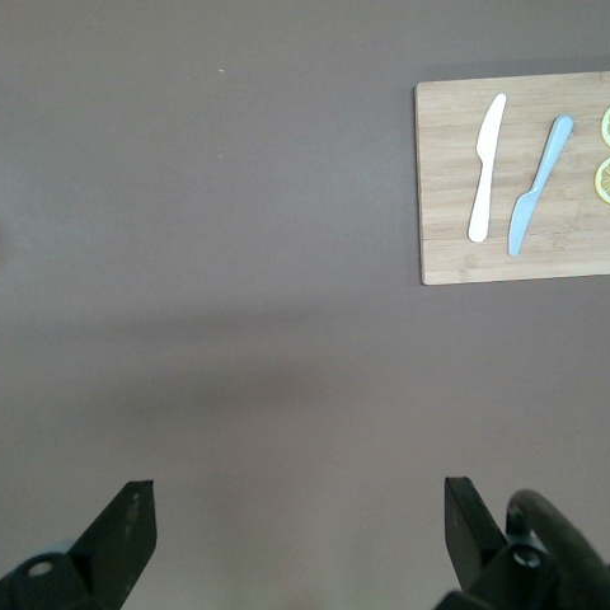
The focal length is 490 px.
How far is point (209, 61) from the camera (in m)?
0.579
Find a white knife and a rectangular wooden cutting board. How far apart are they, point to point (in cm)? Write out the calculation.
White knife: pixel (488, 134), depth ≈ 58.1 cm
Rectangular wooden cutting board: pixel (578, 235), depth ≈ 60.0 cm
Offset in the image plane ≈ 16.6 cm
Depth offset = 60.0 - 58.1 = 1.9 cm
Straight-line distance = √(offset in the image plane² + depth offset²) = √(16.6² + 1.9²) = 16.7 cm
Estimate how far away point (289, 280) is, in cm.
61.6
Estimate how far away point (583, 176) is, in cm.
59.0
